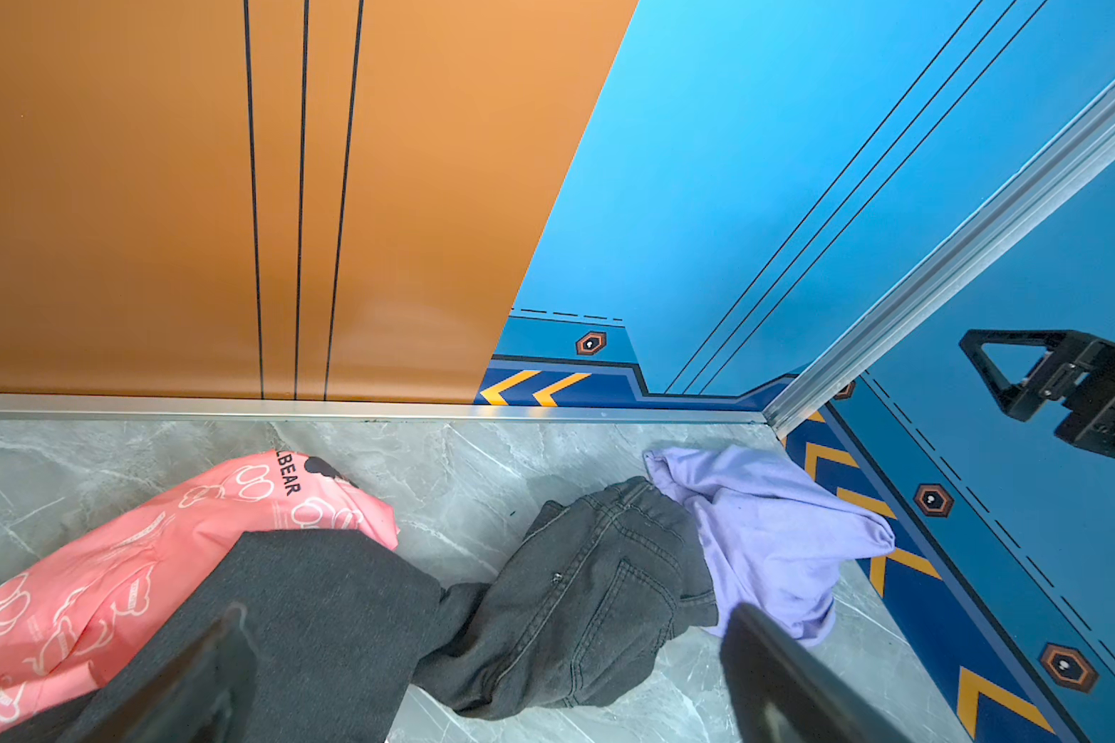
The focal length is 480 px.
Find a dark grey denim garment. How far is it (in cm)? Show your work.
Position in the image: (604, 582)
Edge pixels: (448, 705), (690, 517)
Apparent span = sqrt((690 - 448)^2 + (705 - 517)^2) = 306 px
True span ≈ 30.0 cm
Depth = focal length * true span / apparent span = 480 * 30.0 / 306 = 47.1 cm
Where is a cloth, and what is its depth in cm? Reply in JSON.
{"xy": [779, 534], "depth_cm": 63.8}
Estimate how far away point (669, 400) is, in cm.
81.4
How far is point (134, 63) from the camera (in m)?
0.33
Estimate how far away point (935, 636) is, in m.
0.67
